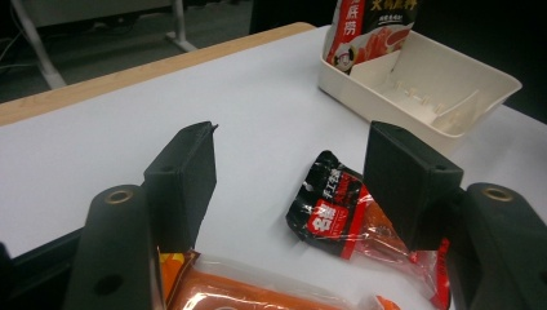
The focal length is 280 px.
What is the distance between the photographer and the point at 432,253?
254 mm

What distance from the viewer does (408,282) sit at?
24.8cm

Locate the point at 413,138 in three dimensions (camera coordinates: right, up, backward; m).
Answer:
(0.046, 0.005, -0.092)

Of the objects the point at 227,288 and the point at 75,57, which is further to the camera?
the point at 75,57

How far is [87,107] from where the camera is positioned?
35.0 cm

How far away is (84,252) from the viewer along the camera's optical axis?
0.054 m

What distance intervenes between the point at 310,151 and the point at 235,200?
0.387 feet

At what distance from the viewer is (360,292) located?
0.774ft

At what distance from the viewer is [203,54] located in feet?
1.674

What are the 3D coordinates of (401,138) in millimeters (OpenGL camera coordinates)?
(42, 5, -91)

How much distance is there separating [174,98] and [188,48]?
63.14 inches

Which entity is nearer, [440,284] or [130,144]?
[440,284]

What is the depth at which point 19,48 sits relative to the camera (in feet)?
5.070

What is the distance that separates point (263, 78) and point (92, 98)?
0.806 ft

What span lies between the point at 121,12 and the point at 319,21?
1106 mm

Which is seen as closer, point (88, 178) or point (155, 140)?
point (88, 178)

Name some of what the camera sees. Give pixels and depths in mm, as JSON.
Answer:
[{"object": "tray", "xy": [463, 83], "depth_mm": 399}]

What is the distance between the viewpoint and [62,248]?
64 millimetres
